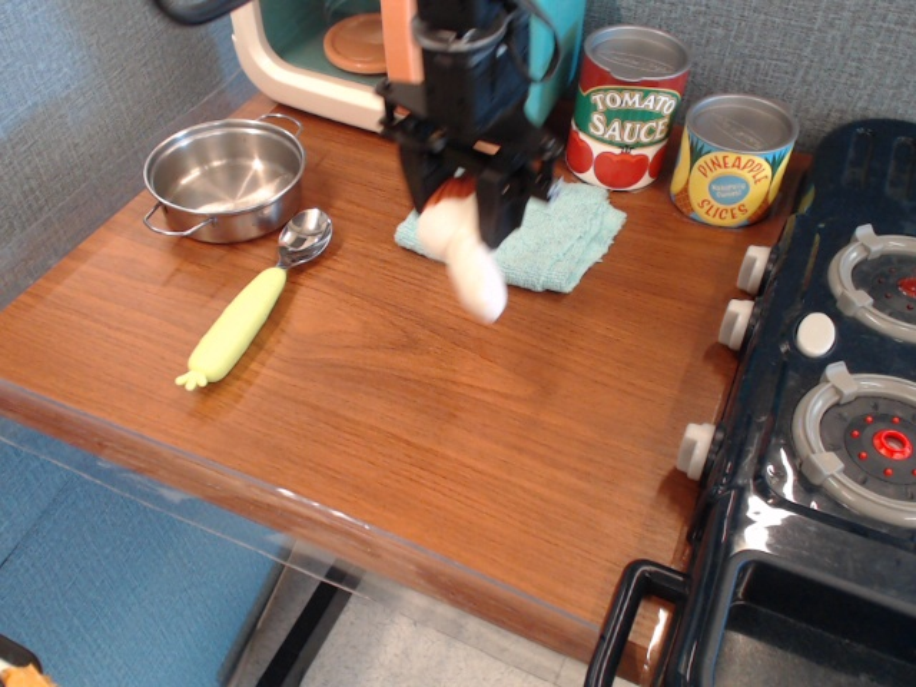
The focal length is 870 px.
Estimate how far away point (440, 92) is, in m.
0.384
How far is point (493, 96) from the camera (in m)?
0.387
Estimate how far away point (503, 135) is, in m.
0.388
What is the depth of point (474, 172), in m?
0.411
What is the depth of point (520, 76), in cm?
39.8
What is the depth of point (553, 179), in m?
0.393
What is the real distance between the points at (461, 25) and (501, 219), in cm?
9.1
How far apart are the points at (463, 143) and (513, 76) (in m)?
0.041
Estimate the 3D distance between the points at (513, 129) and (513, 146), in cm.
1.3
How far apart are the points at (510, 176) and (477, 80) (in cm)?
4.6
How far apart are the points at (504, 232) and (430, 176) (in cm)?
4.6
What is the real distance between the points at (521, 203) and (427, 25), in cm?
10.1
